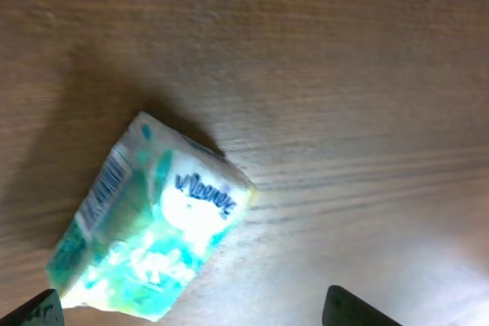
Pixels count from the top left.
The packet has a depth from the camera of 0.10 m.
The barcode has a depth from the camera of 0.12 m.
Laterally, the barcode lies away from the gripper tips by 0.03 m to the left.
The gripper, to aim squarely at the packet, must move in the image up.
